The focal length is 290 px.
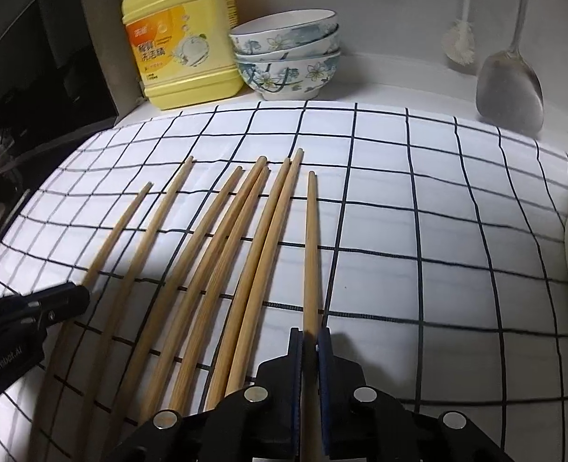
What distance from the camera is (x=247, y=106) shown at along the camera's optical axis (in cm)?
27.4

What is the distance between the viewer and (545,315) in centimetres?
11.0

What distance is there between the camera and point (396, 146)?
0.716 feet

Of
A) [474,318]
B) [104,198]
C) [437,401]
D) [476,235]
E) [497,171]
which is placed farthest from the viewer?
[104,198]

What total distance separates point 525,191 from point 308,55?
0.233 m

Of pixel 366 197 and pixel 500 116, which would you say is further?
pixel 500 116

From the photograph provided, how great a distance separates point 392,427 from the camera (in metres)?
0.053

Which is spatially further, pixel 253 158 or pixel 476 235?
pixel 253 158

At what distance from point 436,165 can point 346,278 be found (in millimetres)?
131

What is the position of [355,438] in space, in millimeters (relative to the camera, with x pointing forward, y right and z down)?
(55, 17, 50)

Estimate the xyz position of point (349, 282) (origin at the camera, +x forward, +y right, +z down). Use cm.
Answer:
(14.2, 3.3, 2.6)

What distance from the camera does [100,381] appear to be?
11.6 centimetres

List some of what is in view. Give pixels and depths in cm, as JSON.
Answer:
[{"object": "checked cloth", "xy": [423, 243], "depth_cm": 15.3}]

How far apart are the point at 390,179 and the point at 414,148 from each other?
1.98 inches

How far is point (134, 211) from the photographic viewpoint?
0.675 ft

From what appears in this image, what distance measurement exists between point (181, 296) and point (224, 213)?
64 mm

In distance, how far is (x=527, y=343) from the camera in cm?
10.2

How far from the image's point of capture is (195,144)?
0.254 metres
